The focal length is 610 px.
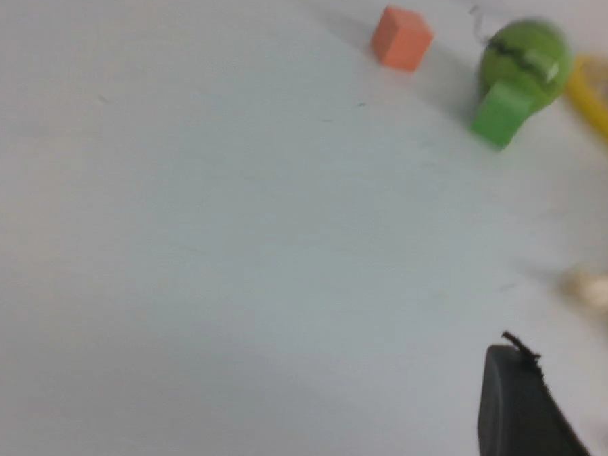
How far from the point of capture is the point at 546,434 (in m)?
0.085

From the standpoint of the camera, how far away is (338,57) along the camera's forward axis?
0.444m

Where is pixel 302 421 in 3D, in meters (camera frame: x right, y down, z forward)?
(0.000, 0.072, 0.227)

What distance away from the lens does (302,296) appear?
27.0 centimetres

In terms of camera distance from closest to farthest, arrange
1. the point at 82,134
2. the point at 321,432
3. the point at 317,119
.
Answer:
the point at 321,432
the point at 82,134
the point at 317,119

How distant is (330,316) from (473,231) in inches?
5.04

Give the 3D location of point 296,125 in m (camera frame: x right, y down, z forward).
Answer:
(-0.004, -0.061, 0.364)

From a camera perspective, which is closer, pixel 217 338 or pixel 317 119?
pixel 217 338

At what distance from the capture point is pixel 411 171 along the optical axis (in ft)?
1.223

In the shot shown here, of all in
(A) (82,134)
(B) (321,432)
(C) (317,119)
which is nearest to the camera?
(B) (321,432)

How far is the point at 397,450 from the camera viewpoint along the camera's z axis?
0.234m

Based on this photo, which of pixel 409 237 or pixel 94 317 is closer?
pixel 94 317

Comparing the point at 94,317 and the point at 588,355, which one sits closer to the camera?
the point at 94,317

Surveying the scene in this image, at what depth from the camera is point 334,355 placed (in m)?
0.253

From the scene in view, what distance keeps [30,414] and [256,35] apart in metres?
0.304

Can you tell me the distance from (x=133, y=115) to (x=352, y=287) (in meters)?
0.143

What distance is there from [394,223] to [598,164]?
25.4cm

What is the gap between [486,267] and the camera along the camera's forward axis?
13.10 inches

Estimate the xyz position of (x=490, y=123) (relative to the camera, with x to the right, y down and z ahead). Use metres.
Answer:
(0.135, -0.076, 0.435)

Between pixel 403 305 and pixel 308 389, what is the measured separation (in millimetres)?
73

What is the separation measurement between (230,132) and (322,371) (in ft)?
0.500

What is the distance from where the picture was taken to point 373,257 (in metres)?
0.304

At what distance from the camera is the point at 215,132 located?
1.099 feet
